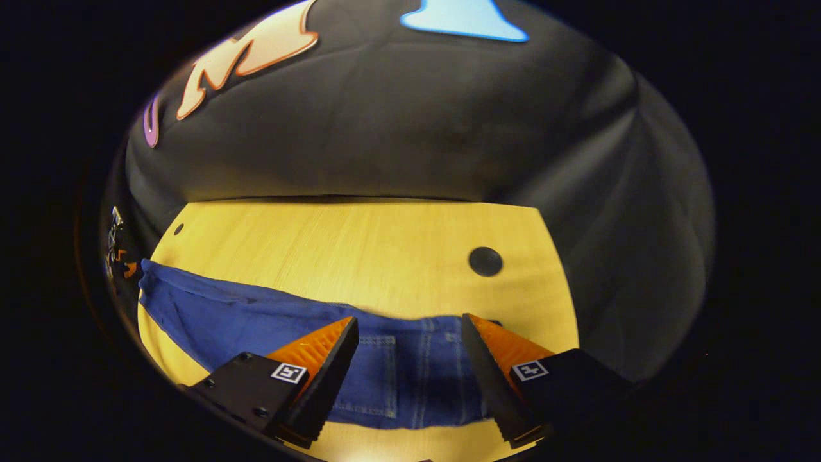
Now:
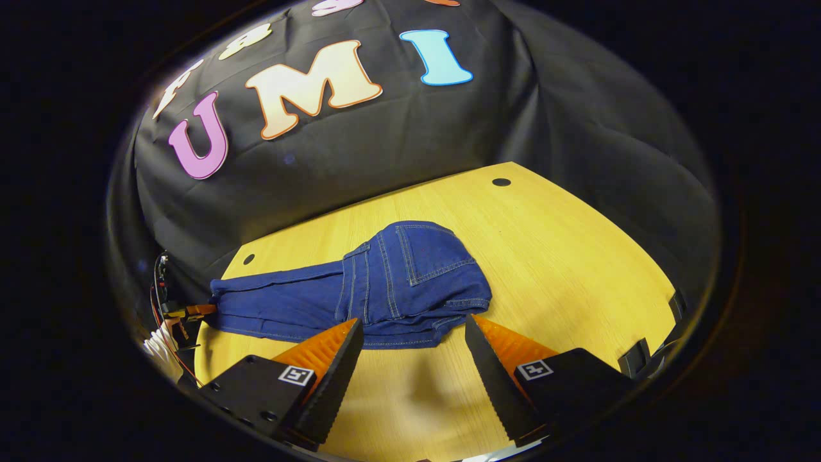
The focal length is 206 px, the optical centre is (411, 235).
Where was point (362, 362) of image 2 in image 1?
hidden
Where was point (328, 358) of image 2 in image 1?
on the gripper
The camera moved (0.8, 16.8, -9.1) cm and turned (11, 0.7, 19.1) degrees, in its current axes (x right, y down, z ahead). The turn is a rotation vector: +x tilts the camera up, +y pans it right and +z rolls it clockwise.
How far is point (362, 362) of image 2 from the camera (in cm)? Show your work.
Match in image 1: hidden, so can't triangulate
Depth by eye ≈ 23.2 cm
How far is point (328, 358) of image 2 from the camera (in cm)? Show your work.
Match in image 1: it moves with the camera, so can't triangulate
Depth by eye ≈ 8.7 cm
